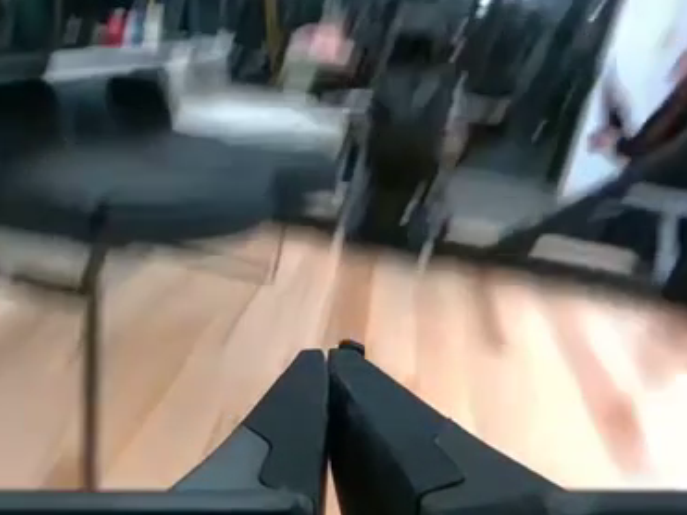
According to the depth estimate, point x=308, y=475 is 62 mm from the camera.
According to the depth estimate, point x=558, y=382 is 535 mm from the camera.
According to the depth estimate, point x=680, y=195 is 751 mm from the camera.
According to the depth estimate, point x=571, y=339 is 621 mm from the camera.
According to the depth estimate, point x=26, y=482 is 302 mm from the camera.
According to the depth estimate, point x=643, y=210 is 782 mm from the camera.
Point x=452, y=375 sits 509 mm from the camera.
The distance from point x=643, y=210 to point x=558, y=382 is 347 mm.
